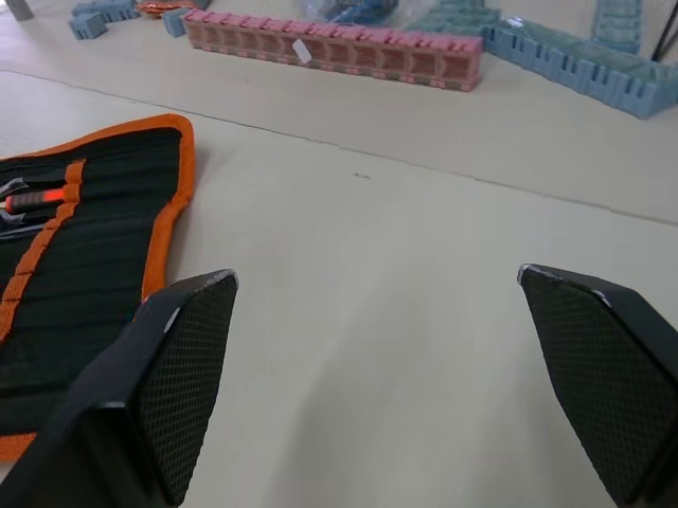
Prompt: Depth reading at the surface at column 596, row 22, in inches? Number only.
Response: 12.7

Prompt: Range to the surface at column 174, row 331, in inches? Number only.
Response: 2.6

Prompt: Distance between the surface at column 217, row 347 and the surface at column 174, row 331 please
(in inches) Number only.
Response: 1.0

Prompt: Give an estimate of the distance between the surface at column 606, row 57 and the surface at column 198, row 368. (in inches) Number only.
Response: 12.1

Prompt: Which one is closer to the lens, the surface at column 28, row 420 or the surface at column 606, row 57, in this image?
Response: surface at column 28, row 420

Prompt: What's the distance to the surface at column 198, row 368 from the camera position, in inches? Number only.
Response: 3.0

